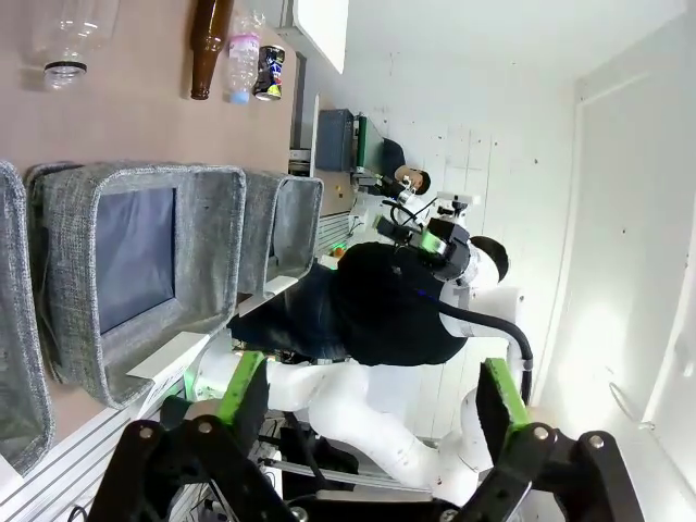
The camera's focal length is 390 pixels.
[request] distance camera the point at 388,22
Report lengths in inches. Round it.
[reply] 118 in
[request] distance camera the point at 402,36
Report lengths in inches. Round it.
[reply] 126 in
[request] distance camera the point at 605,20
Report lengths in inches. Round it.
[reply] 81 in
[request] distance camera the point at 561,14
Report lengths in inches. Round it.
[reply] 87 in
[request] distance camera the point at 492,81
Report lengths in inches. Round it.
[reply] 133 in
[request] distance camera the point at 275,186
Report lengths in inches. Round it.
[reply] 25 in
